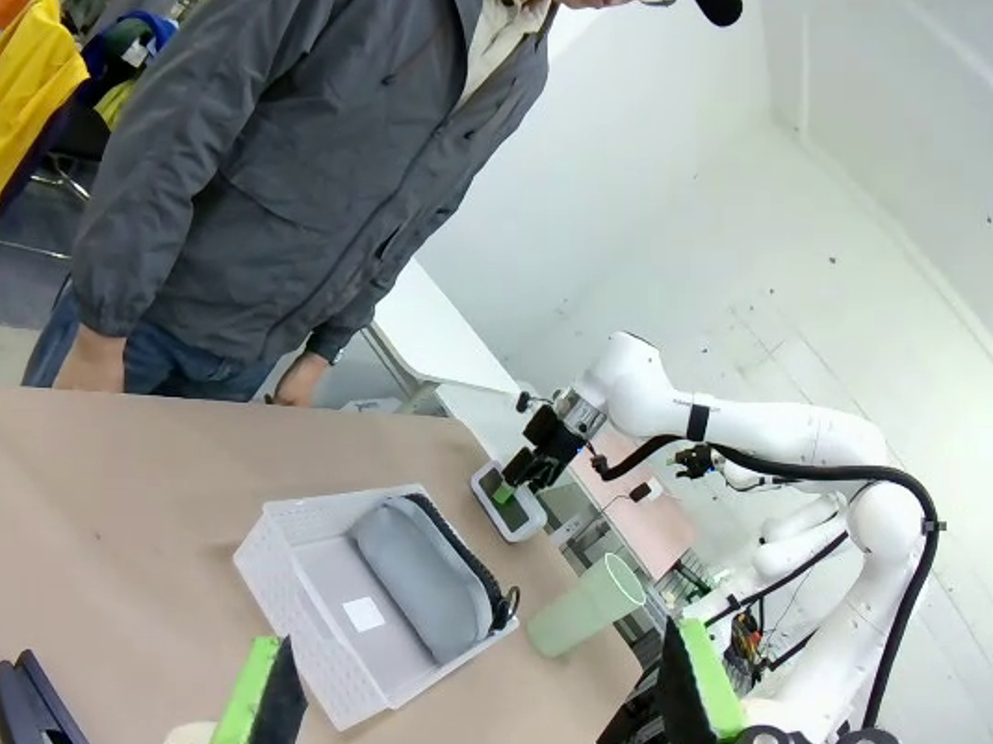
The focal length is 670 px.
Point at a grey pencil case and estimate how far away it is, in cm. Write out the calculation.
Location: (422, 577)
Edge pixels: (386, 499), (485, 639)
Size in pixels = √((485 - 386)² + (639 - 499)²) = 171 px
Actual size ≈ 18.9 cm
Distance from the camera = focal length · actual size / size in pixels = 670 · 18.9 / 171 = 74.1 cm
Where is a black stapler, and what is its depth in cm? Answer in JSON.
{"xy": [30, 726], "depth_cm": 33.9}
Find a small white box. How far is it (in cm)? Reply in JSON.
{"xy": [505, 501], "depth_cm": 108.7}
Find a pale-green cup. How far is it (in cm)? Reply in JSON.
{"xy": [585, 605], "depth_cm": 89.9}
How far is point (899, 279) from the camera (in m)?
3.181
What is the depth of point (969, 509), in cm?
300.7
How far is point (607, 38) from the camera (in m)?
2.258
